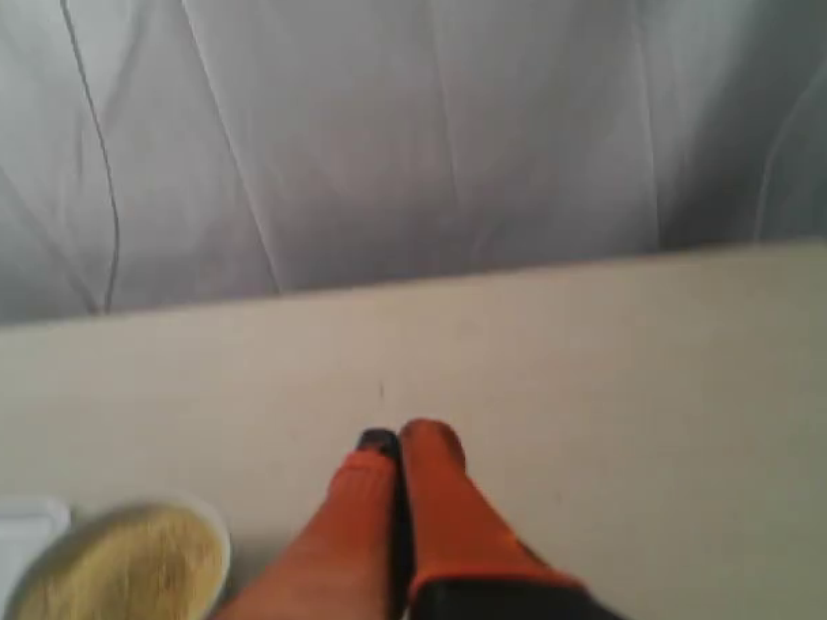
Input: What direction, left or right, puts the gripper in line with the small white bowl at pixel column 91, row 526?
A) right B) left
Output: B
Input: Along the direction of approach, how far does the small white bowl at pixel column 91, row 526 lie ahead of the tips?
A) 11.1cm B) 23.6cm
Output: B
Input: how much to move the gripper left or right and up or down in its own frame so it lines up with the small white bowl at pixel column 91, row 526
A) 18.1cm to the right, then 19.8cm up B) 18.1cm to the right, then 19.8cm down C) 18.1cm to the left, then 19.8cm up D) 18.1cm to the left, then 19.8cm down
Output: D
